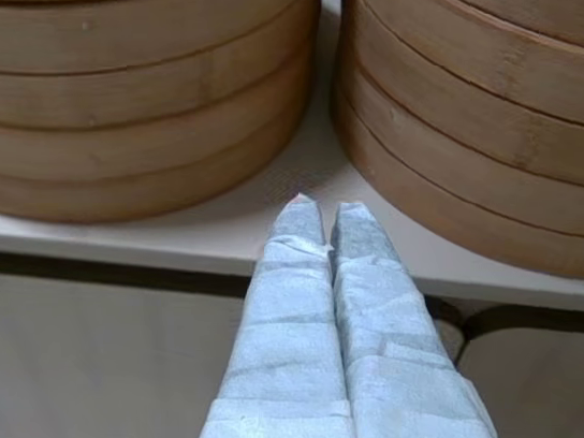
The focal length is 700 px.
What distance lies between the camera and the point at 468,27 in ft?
0.957

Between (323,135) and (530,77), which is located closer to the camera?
(530,77)

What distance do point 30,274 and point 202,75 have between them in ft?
0.486

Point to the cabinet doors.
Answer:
(8,396)

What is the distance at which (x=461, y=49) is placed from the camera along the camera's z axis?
29.9 cm

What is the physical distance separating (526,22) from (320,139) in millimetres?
153

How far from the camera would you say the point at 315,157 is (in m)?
0.399

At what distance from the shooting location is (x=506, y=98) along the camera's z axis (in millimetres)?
301

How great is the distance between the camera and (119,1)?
0.276m

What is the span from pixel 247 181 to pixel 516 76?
0.506 feet

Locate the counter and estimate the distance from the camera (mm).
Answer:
[242,235], 361 mm

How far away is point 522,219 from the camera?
0.339m

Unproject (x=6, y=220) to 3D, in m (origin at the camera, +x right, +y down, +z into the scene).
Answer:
(-0.148, 0.001, 0.354)

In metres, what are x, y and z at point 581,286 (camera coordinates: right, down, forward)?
(0.147, 0.035, 0.361)

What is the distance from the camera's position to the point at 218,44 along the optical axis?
31.3cm

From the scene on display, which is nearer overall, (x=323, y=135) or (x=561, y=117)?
(x=561, y=117)

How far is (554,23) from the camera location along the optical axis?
10.85 inches

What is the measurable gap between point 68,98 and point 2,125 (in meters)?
0.035
